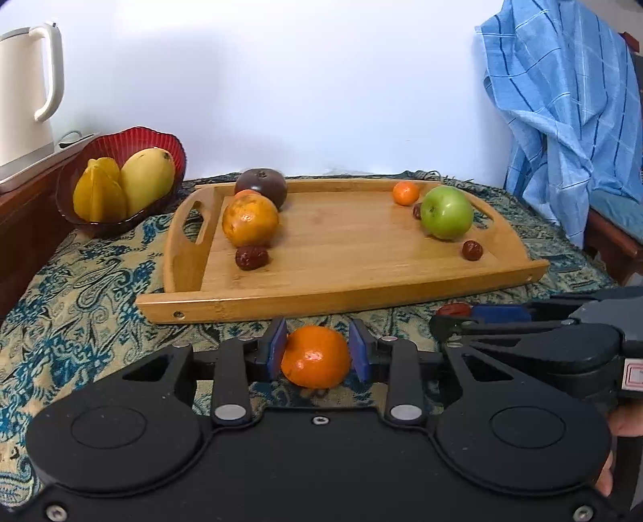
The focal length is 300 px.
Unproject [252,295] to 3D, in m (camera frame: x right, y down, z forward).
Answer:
(-0.046, 0.028, 0.199)

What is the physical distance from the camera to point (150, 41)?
0.421m

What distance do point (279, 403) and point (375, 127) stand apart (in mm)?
593

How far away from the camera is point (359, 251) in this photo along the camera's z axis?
11.47 inches

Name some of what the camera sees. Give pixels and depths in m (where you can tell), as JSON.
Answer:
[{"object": "blue striped cloth", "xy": [562, 99]}, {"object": "cream kettle", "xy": [23, 91]}, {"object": "small orange tangerine", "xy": [315, 357], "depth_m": 0.137}, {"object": "green apple", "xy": [447, 213], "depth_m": 0.288}, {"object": "red bowl", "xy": [161, 138], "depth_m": 0.426}, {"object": "wooden tray", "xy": [345, 298], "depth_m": 0.214}]

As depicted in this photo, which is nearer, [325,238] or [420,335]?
[420,335]

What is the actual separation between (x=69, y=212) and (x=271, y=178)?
29.1 centimetres

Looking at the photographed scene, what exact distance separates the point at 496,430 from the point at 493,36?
766 mm

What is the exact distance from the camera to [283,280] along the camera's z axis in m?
0.248

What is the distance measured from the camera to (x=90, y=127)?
0.478 m

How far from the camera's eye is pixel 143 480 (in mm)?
34

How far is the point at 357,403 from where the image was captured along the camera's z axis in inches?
6.38

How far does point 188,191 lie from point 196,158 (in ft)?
0.534

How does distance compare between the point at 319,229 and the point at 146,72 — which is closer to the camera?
the point at 319,229

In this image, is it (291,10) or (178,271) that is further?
(291,10)

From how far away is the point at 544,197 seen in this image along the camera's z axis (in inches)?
21.77

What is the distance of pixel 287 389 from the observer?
16.7cm

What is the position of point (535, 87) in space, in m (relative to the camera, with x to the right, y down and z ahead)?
(0.510, -0.392, 0.490)
